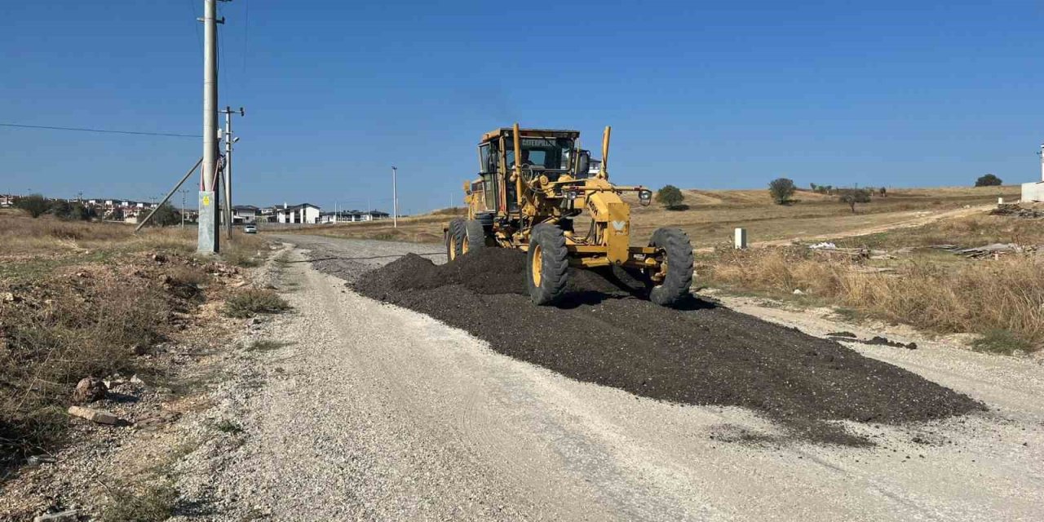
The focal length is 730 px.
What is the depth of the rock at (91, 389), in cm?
626.2
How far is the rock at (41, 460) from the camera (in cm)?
488.3
